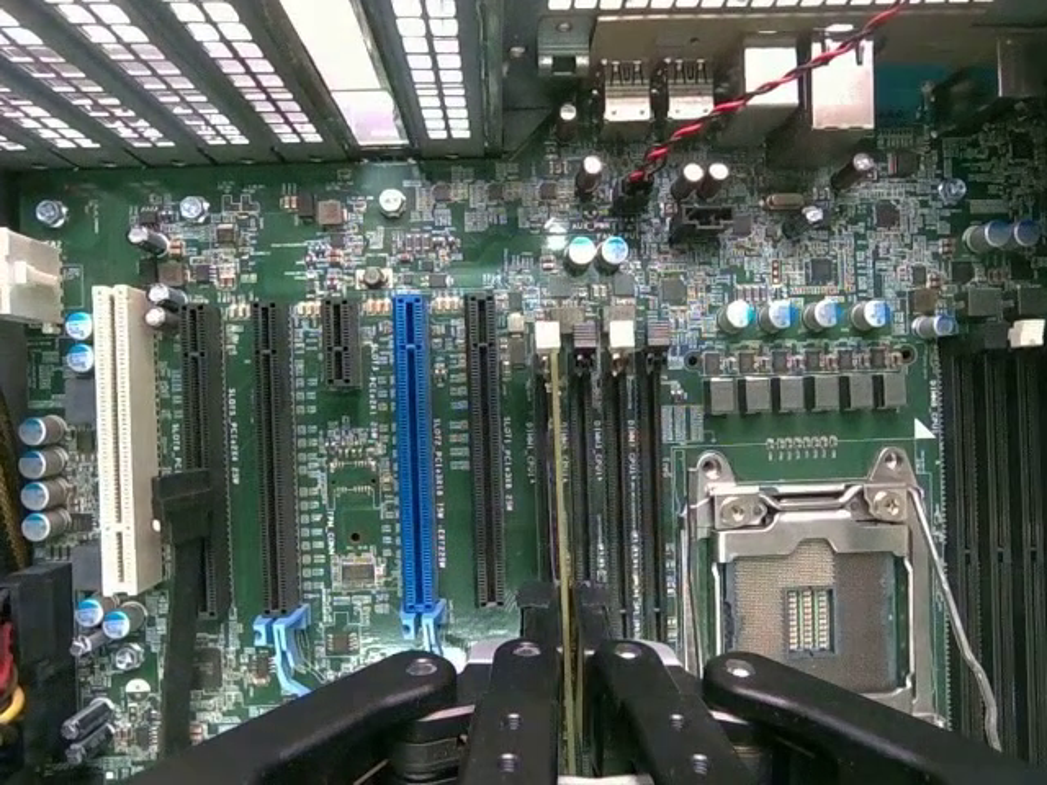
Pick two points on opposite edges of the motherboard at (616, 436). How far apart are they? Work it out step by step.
Physical size ~ 26.7 cm
Endpoints: (65, 475), (942, 414)
Apparent size = sqrt((942 - 65)**2 + (475 - 414)**2) = 879 px
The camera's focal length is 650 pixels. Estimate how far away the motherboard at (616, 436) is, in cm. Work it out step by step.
Depth = focal length * physical size / apparent size = 650 * 26.7 / 879 = 19.7 cm
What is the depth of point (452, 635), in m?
0.194
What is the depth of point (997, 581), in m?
0.193
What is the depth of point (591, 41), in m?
0.168
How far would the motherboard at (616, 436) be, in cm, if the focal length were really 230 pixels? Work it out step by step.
Depth = focal length * physical size / apparent size = 230 * 26.7 / 879 = 7.0 cm
